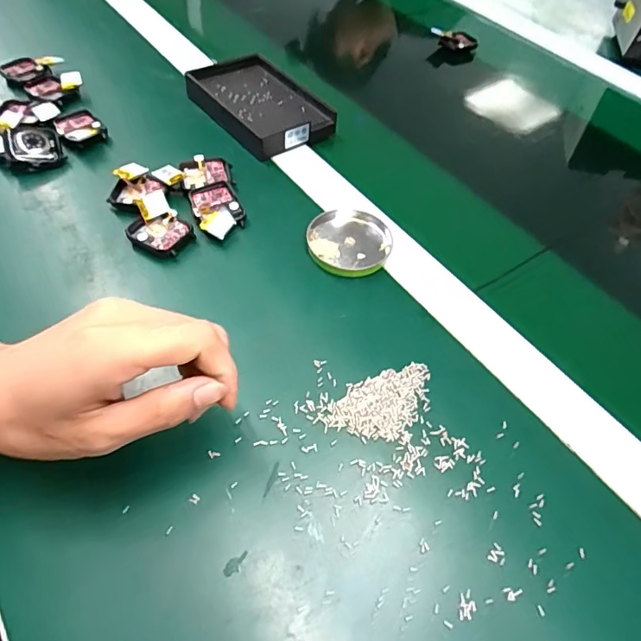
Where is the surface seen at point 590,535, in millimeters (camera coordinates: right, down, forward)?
(147, 117, 262)

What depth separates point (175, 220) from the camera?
0.370 m

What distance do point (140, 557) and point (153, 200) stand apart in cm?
25.1

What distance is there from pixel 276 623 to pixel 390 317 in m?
0.197

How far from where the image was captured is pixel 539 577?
24.8 cm

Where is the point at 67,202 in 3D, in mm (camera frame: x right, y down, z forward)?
(-205, -96, 392)

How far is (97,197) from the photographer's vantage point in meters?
0.392

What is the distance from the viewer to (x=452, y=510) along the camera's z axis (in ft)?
0.873

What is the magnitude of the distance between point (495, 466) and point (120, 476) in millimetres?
213

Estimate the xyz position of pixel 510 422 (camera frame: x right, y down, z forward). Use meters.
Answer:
(0.118, 0.064, 0.299)

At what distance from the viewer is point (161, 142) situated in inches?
18.06

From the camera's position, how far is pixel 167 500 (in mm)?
260

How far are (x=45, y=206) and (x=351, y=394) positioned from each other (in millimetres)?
290

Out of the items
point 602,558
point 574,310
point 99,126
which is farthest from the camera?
point 99,126

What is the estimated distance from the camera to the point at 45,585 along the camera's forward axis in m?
0.228

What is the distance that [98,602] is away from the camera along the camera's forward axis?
228mm

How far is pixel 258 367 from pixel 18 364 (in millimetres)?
139

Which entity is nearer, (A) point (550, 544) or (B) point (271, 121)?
(A) point (550, 544)

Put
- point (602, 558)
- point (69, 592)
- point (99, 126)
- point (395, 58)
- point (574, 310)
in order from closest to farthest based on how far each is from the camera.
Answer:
point (69, 592), point (602, 558), point (574, 310), point (99, 126), point (395, 58)

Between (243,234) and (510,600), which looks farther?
(243,234)

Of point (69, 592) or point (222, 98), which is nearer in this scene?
point (69, 592)

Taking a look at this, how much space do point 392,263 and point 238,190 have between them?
14.8 centimetres

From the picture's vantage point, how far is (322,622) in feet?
0.761
